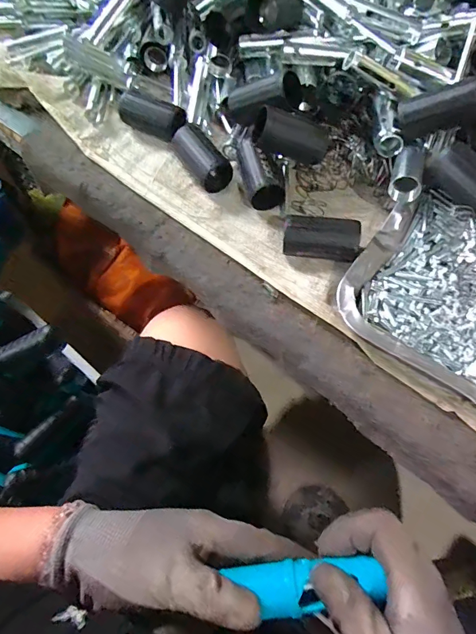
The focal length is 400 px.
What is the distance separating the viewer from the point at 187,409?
1.275ft

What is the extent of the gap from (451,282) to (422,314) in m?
0.035

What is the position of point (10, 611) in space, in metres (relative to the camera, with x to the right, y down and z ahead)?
(-0.126, 0.163, 0.221)

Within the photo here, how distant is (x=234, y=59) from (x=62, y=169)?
0.672ft

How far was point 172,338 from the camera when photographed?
423 mm

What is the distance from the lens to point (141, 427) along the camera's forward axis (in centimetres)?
38.7

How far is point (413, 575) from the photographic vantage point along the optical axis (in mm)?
230

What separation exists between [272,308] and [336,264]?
2.75 inches

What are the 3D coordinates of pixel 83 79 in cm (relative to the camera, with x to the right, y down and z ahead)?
(-16.6, -25.6, 43.0)

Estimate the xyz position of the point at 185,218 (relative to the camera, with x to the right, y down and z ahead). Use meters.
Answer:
(-0.049, -0.092, 0.369)

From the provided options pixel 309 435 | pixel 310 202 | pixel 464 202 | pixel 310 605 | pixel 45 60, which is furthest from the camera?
pixel 309 435

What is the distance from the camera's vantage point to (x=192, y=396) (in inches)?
15.46

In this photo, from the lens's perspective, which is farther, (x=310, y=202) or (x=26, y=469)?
(x=26, y=469)

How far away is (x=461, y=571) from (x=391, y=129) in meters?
0.777

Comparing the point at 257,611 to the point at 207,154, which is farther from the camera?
the point at 207,154

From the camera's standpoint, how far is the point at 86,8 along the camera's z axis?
1.497 feet

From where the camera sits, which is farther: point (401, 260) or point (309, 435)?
point (309, 435)

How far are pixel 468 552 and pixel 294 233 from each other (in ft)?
2.438

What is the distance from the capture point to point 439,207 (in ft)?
1.138

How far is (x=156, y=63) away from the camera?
1.455 feet

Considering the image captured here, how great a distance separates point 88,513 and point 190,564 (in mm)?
82

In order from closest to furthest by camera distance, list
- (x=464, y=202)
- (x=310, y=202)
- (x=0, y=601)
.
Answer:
(x=0, y=601) < (x=464, y=202) < (x=310, y=202)

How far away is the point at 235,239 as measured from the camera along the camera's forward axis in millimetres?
358
